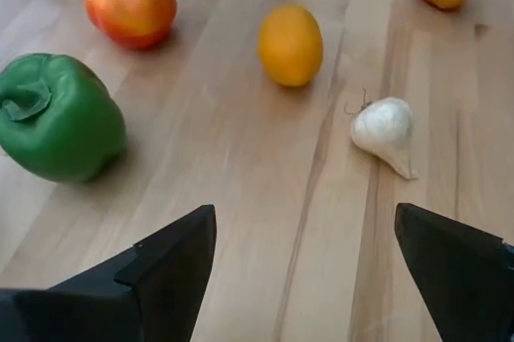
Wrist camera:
Please say whether the bright yellow lemon appears left or right of the green pepper in the photo.
Answer: right
The bright yellow lemon wider than 90 mm? Write 1 for yes and 0 for no.
Answer: 0
Which horizontal direction in the frame leads the small white garlic bulb to the bright yellow lemon?
Answer: left
Relative to the photo, should the small white garlic bulb be pushed down or up so it arrives at the bright yellow lemon?
Answer: up
If the robot picked up the bright yellow lemon and carried it over to the green pepper, would it move up or down in the image?
Answer: down
